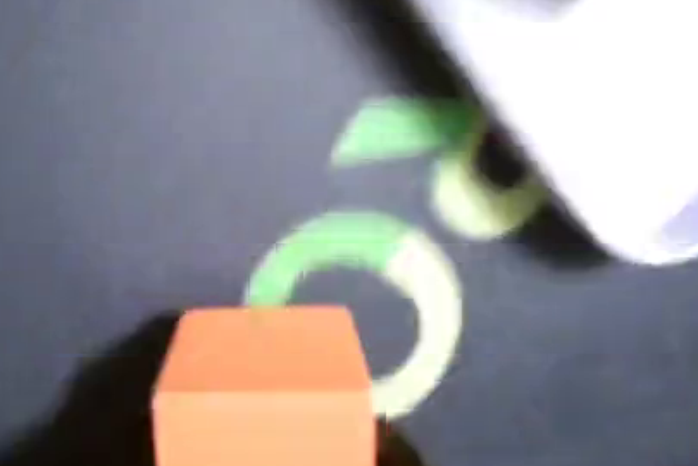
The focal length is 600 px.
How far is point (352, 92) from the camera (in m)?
0.11
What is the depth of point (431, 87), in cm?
11.0
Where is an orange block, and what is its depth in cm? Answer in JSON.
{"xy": [262, 399], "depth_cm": 8.1}
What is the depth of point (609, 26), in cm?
11.4
